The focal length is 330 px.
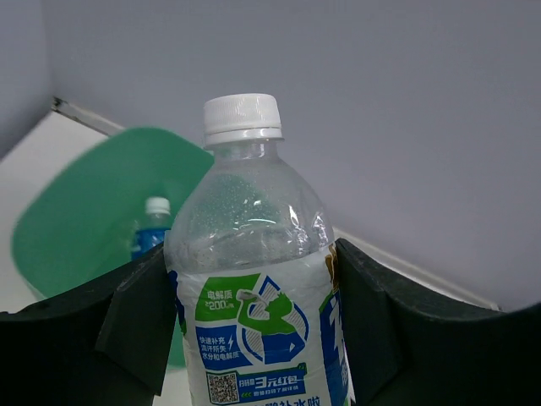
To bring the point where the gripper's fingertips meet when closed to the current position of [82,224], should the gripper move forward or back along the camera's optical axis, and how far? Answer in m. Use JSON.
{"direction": "forward", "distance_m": 0.223}

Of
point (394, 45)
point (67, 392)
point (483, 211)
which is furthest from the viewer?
point (483, 211)

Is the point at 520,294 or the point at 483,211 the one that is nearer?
the point at 483,211

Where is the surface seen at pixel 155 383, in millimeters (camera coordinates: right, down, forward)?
(-41, 61, 114)

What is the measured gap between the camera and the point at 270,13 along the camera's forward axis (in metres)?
0.441

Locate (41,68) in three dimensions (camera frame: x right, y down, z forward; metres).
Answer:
(-0.402, -0.241, 0.569)

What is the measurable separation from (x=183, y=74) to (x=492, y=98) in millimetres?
471

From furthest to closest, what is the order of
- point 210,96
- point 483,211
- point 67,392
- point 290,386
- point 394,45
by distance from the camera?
1. point 483,211
2. point 210,96
3. point 394,45
4. point 290,386
5. point 67,392

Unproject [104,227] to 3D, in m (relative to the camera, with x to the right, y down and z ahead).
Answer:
(-0.218, 0.026, 0.426)

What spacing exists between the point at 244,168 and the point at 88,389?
0.264ft

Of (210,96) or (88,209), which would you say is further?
(210,96)

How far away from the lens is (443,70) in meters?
0.450

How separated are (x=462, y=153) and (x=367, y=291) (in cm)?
54.2

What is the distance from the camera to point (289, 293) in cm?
10.5

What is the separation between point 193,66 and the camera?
0.526m

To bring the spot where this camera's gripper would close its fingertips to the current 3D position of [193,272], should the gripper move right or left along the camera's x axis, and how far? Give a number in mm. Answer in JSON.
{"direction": "left", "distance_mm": 20}

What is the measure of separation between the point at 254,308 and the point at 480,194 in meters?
0.634

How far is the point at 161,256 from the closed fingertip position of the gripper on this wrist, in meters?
0.044

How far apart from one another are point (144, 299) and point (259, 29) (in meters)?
0.452

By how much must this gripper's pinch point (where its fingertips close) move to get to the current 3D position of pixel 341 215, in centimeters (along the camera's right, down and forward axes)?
(15.6, 0.0, 58.2)

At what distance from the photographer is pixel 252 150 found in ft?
0.410

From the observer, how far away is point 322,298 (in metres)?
0.111

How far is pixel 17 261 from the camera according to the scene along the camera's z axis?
246mm

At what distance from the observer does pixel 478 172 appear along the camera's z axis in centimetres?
56.8

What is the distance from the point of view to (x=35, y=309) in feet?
0.243

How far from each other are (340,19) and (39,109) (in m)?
0.558

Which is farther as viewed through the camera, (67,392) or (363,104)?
(363,104)
